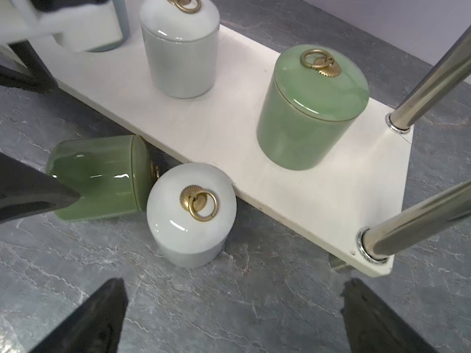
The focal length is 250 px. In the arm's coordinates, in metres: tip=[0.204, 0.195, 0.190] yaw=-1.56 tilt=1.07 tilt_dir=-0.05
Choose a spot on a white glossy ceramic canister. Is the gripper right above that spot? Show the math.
White glossy ceramic canister: pixel (180, 17)
Spot straight below the gripper: (209, 320)
Offset right in the picture ≈ -0.046 m
Offset up in the picture ≈ 0.206 m
Picture right, in the arm's axes = (cos(yaw), sin(yaw)) = (cos(-1.56), sin(-1.56)) = (0.011, -1.000)
Picture up, in the arm's axes = (-sin(yaw), cos(yaw)) = (1.000, 0.011)
Move = offset right * picture right + offset up * picture up = -0.046 * (0.011, -1.000) + 0.206 * (1.000, 0.011) = (0.205, 0.048) m
Target = tip + move = (0.204, 0.195) + (0.205, 0.048) = (0.409, 0.243) m
Distance to move = sqrt(0.205^2 + 0.048^2) = 0.211 m
Lined up (within 0.02 m)? 0.211 >= 0.02, so no
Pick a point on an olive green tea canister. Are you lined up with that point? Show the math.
Olive green tea canister: pixel (318, 93)
Spot straight below the gripper: (209, 320)
Offset right in the picture ≈ 0.067 m
Offset up in the picture ≈ 0.131 m
Picture right, in the arm's axes = (cos(yaw), sin(yaw)) = (cos(-1.56), sin(-1.56)) = (0.011, -1.000)
Picture up, in the arm's axes = (-sin(yaw), cos(yaw)) = (1.000, 0.011)
Move = offset right * picture right + offset up * picture up = 0.067 * (0.011, -1.000) + 0.131 * (1.000, 0.011) = (0.132, -0.066) m
Target = tip + move = (0.204, 0.195) + (0.132, -0.066) = (0.336, 0.129) m
Distance to move = sqrt(0.132^2 + (-0.066)^2) = 0.148 m
Lined up (within 0.02 m)? 0.148 >= 0.02, so no
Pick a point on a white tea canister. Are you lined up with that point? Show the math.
White tea canister: pixel (192, 202)
Spot straight below the gripper: (209, 320)
Offset right in the picture ≈ -0.022 m
Offset up in the picture ≈ 0.070 m
Picture right, in the arm's axes = (cos(yaw), sin(yaw)) = (cos(-1.56), sin(-1.56)) = (0.011, -1.000)
Picture up, in the arm's axes = (-sin(yaw), cos(yaw)) = (1.000, 0.011)
Move = offset right * picture right + offset up * picture up = -0.022 * (0.011, -1.000) + 0.070 * (1.000, 0.011) = (0.070, 0.023) m
Target = tip + move = (0.204, 0.195) + (0.070, 0.023) = (0.274, 0.218) m
Distance to move = sqrt(0.070^2 + 0.023^2) = 0.074 m
Lined up (within 0.02 m)? 0.074 >= 0.02, so no
